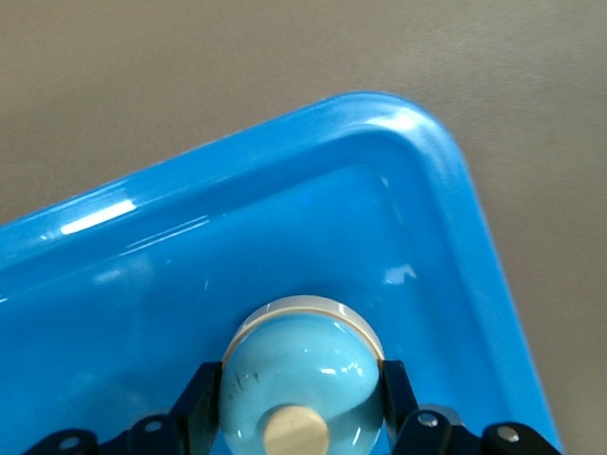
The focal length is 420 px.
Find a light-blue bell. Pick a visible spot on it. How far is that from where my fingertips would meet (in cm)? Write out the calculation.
Where the fingertips would meet: at (301, 379), depth ≈ 16.4 cm
Light-blue bell: at (299, 382), depth ≈ 12.8 cm
Forward = object depth − fingertip depth = 12.8 − 16.4 = -3.6 cm
Right of the fingertips ≈ 0.2 cm
Down from the fingertips ≈ -1.2 cm
Straight-line distance = √(forward² + right² + down²) = √((-3.6)² + 0.2² + (-1.2)²) = 3.8 cm
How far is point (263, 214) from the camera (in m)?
0.176
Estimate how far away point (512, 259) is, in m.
0.181
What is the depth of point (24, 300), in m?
0.175
